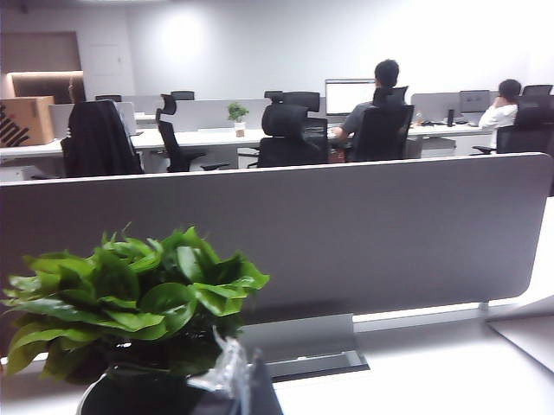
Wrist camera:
**Say which is more distant from the camera: the plant near (138,295) or point (27,125). Answer in JSON.**
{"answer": "point (27,125)"}

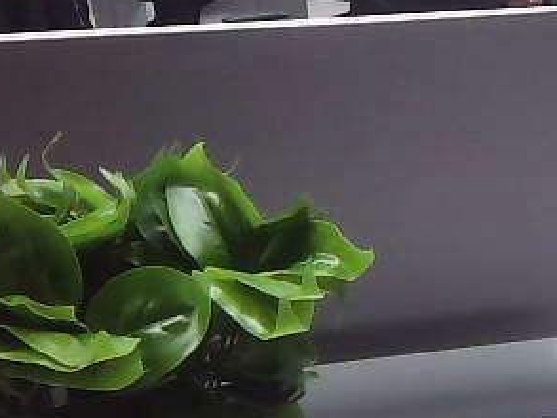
**Say which is more distant from the camera: point (310,417) or the potted plant near (84,295). Answer in JSON.**
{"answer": "point (310,417)"}

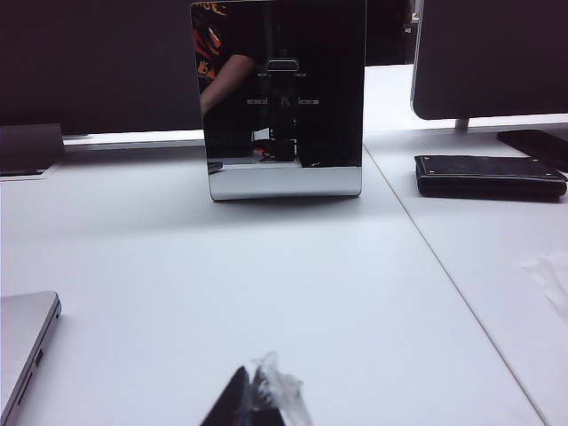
**Say which is more distant from the camera: point (156,311) or the flat black case near (489,175). Answer in JSON.**
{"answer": "flat black case near (489,175)"}

